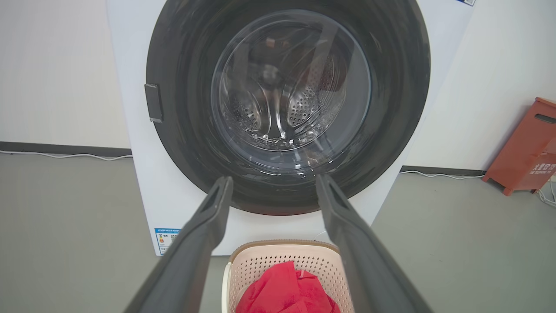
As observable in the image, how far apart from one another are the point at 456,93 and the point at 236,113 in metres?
1.10

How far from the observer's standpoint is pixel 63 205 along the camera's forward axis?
70.6 centimetres

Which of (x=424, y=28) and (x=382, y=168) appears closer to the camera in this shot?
(x=424, y=28)

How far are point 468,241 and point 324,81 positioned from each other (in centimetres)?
92.5

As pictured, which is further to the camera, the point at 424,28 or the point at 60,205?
the point at 60,205

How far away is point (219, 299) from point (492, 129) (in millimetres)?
1544

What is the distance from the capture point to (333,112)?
1.467 ft

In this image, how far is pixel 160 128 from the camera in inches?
14.77

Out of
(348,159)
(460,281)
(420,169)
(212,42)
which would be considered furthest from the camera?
(420,169)

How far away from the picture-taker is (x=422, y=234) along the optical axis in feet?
2.65

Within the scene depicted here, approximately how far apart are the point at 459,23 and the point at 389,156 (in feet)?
0.90

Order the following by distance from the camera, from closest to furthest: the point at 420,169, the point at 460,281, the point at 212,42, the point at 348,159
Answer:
1. the point at 212,42
2. the point at 348,159
3. the point at 460,281
4. the point at 420,169

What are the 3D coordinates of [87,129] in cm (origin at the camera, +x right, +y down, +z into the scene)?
(-89.9, -9.8, 97.4)

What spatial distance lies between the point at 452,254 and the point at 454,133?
66.4 centimetres

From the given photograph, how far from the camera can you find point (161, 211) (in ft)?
1.66

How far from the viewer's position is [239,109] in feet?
1.40

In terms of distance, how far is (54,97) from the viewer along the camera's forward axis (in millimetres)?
878

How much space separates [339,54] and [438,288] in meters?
0.75

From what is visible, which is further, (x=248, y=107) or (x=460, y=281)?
(x=460, y=281)

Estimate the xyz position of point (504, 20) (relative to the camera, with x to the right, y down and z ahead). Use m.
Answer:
(0.954, -0.539, 0.804)

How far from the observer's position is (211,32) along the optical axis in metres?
0.32

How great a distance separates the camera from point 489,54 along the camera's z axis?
2.885 ft

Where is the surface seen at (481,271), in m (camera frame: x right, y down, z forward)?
(0.724, 0.427, 0.691)
